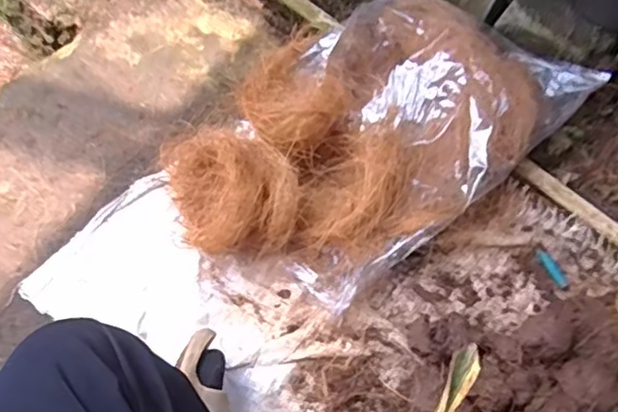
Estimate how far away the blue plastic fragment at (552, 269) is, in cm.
74.8
